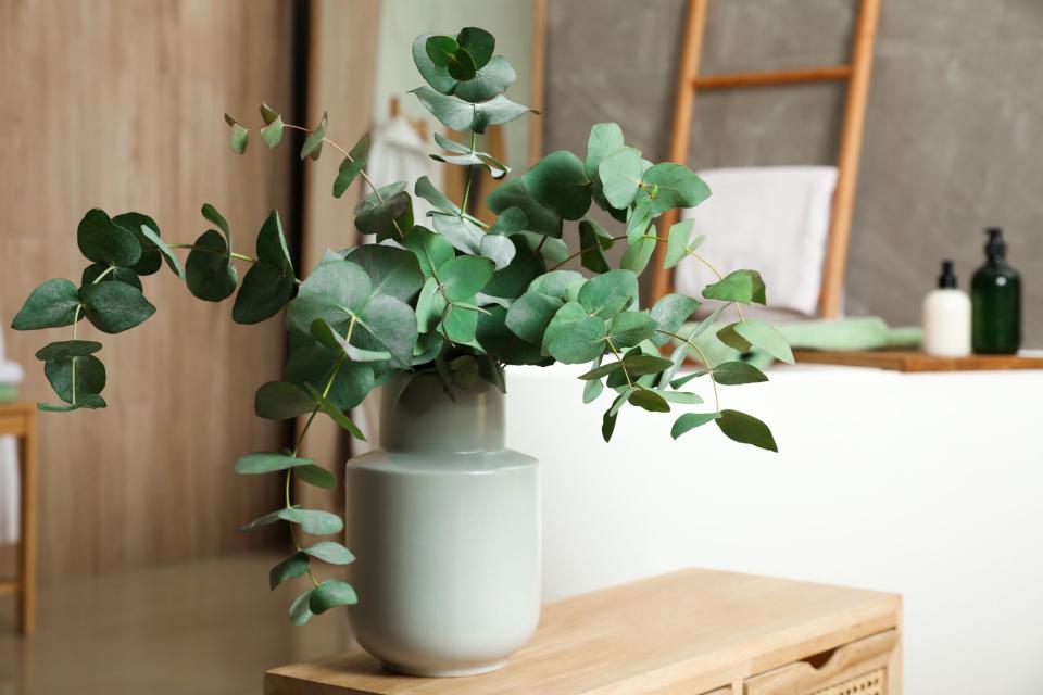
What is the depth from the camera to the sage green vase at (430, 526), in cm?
103.2
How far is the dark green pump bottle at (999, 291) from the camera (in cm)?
227.1
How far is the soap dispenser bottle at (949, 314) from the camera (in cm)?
226.2
